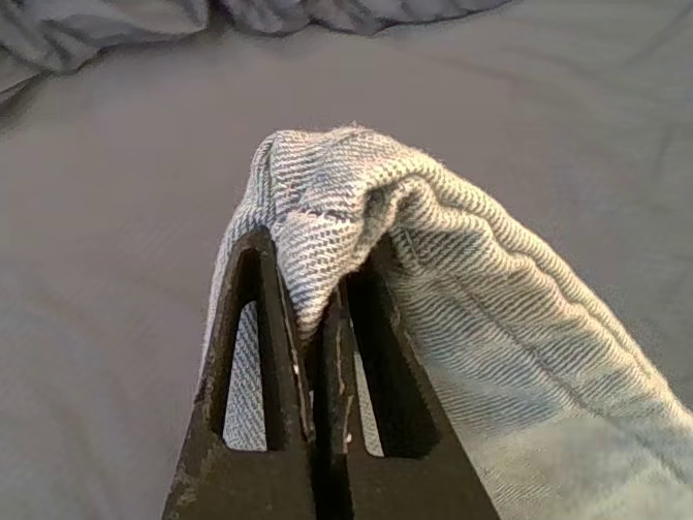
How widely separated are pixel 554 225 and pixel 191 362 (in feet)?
0.96

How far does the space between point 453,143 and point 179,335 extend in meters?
0.28

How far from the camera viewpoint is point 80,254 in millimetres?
507

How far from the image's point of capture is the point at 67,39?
58.9 cm

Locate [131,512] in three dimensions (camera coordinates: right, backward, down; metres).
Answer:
(-0.137, -0.404, 0.161)

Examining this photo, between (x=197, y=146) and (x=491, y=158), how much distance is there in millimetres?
248

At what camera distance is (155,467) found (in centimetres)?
41.7

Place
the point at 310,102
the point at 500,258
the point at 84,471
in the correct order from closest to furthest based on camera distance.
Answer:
the point at 500,258
the point at 84,471
the point at 310,102

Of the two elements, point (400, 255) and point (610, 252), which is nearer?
point (400, 255)

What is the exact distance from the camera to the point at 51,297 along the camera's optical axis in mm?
485

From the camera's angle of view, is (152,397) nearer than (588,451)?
No

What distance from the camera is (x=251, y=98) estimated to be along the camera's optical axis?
0.61 m

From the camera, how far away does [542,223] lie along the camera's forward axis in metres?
0.54

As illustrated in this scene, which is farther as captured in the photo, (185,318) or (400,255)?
(185,318)

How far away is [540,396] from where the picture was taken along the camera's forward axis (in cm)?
14.3

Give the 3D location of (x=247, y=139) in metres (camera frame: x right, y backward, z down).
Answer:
(-0.089, -0.576, -0.106)

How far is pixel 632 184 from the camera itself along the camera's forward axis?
22.29 inches

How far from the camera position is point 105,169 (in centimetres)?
55.4

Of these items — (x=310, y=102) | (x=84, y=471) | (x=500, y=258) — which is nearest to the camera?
(x=500, y=258)

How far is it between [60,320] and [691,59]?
59.6 cm

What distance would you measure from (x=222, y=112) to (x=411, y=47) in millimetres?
195

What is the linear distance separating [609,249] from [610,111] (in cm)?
15.1

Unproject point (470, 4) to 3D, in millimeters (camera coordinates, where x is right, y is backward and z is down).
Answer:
(115, -671, -247)
